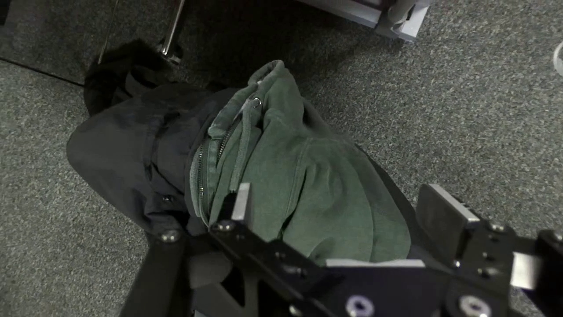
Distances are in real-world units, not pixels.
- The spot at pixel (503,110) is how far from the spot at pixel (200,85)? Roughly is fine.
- ~1.06 m.
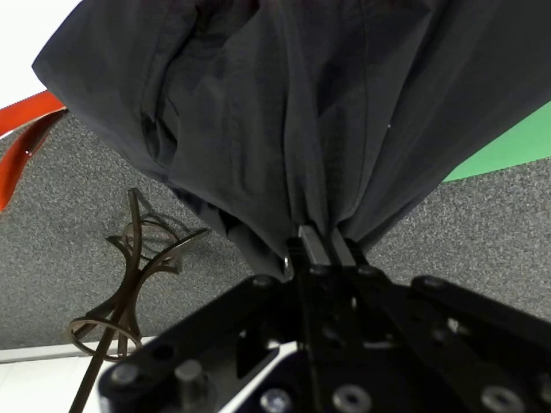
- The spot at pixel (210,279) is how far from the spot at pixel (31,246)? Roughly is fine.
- ~0.96 m.
